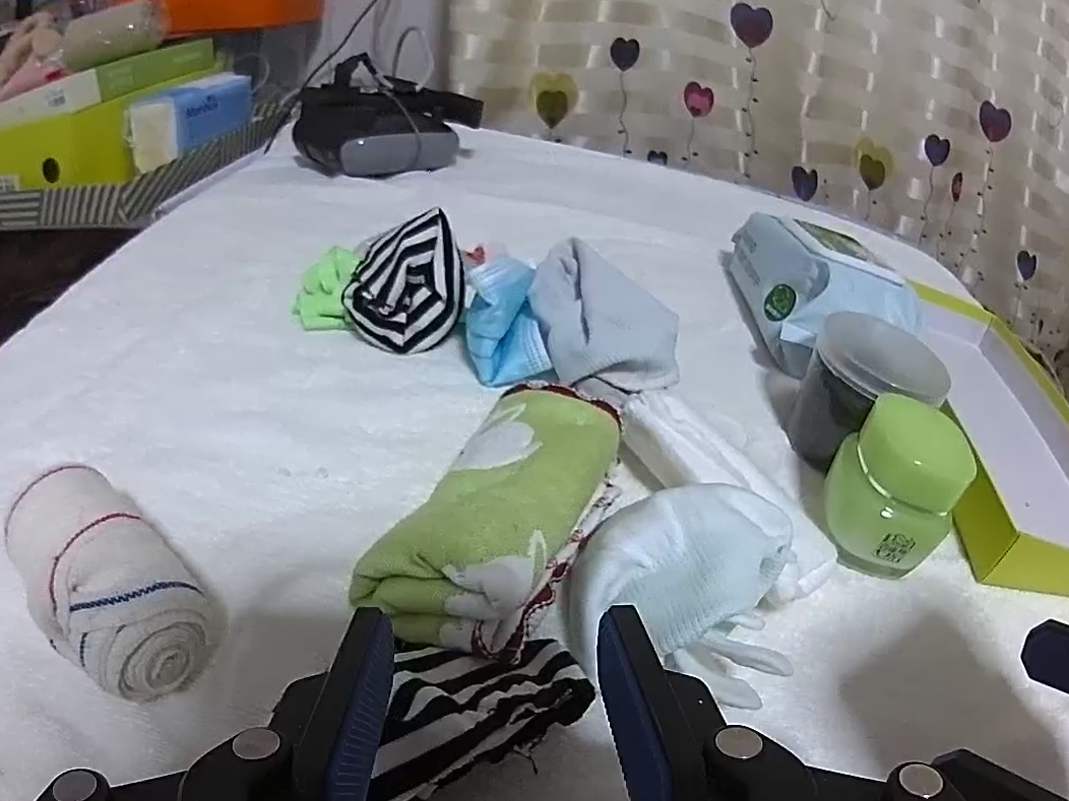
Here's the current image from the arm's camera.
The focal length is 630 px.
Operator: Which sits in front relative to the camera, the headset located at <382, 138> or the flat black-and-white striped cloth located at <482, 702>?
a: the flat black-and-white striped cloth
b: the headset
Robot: a
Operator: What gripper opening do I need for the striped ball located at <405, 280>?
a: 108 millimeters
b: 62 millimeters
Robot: b
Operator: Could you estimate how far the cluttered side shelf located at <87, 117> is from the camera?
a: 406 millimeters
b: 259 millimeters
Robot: a
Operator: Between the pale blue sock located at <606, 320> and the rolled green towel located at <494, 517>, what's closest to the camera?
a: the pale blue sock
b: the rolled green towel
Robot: b
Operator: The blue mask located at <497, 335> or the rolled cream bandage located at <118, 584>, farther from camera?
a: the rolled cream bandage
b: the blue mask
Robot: b
